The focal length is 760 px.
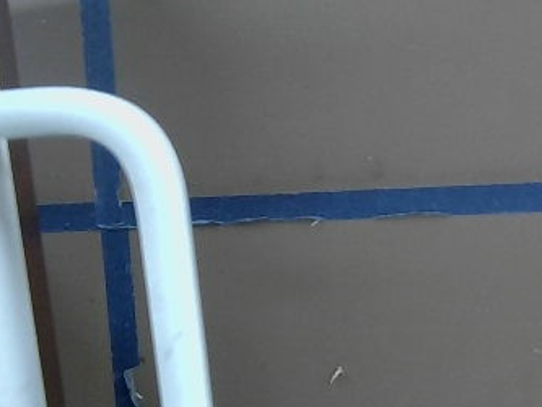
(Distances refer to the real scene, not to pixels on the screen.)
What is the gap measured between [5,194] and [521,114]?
0.169 m

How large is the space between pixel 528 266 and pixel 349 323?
0.062m

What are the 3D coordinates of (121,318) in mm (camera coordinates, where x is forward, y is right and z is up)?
(263, -52, -40)

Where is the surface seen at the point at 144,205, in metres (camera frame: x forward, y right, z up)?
(0.122, -0.021, 0.000)

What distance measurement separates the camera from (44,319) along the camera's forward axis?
0.541 ft

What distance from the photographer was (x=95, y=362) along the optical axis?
0.266 metres

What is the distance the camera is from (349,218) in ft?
0.829

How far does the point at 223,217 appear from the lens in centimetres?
25.6

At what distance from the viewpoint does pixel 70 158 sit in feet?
0.848

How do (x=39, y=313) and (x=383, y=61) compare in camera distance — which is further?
(x=383, y=61)

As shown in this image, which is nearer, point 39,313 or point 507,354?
point 39,313

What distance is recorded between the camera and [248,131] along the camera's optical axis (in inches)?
9.93

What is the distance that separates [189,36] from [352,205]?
0.078m

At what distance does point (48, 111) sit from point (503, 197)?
0.551ft

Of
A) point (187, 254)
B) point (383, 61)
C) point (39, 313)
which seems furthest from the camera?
point (383, 61)

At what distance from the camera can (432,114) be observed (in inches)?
9.70

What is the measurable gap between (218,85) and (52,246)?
81 millimetres

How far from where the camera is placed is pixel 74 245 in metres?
0.262

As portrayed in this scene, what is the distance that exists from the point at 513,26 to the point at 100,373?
0.182 meters

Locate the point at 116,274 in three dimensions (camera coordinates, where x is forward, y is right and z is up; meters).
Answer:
(0.261, -0.053, -0.025)

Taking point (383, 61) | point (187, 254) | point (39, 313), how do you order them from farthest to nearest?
point (383, 61) → point (39, 313) → point (187, 254)

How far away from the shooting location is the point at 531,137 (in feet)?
0.802
